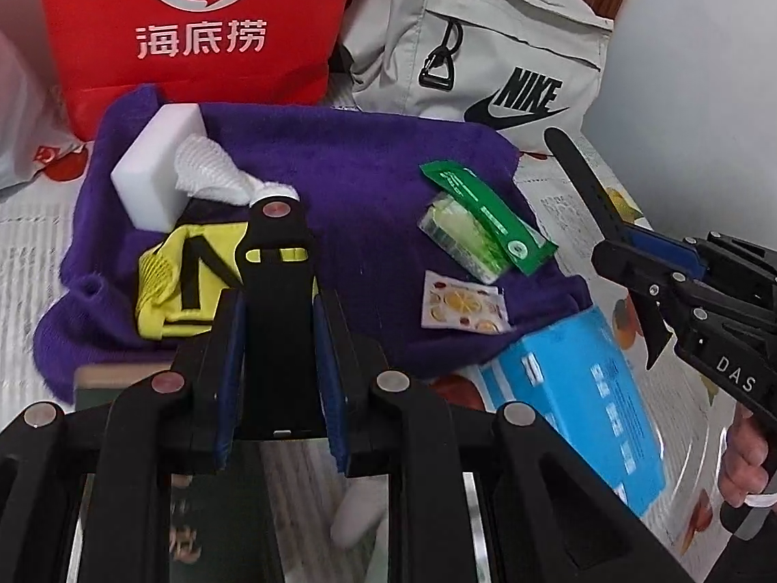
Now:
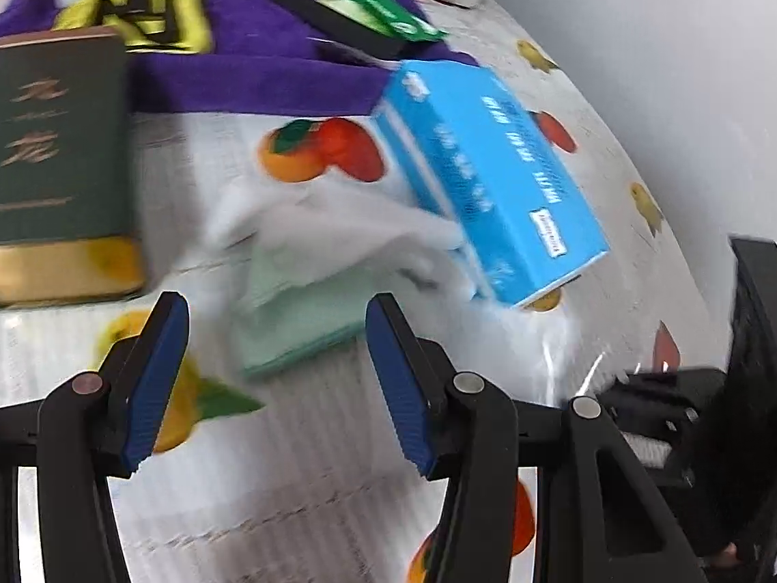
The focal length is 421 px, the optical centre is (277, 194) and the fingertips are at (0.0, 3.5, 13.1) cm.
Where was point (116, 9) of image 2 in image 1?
[206, 248]
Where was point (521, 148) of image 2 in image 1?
[615, 421]
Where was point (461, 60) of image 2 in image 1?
[572, 306]
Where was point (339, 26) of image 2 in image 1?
[451, 249]
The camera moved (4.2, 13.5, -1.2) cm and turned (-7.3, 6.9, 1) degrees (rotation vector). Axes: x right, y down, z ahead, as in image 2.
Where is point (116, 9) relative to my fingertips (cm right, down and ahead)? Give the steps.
In image 1: (206, 248)
Lens distortion: too large to triangulate
Depth by eye ≈ 25.5 cm
Right of the camera ≈ -11.1 cm
Down from the camera ≈ -12.8 cm
Offset = (right, down, depth) - fingertips = (-11.1, -12.8, 25.5) - (0.0, 3.5, 13.1) = (-11.1, -16.3, 12.4) cm
Between the fingers? no
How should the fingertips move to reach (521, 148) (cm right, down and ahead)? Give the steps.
In image 1: (615, 421)
Lens distortion: too large to triangulate
Depth by eye ≈ 21.3 cm
Right of the camera ≈ 14.1 cm
Down from the camera ≈ -2.7 cm
Offset = (right, down, depth) - fingertips = (14.1, -2.7, 21.3) - (0.0, 3.5, 13.1) = (14.1, -6.2, 8.2) cm
Between the fingers? no
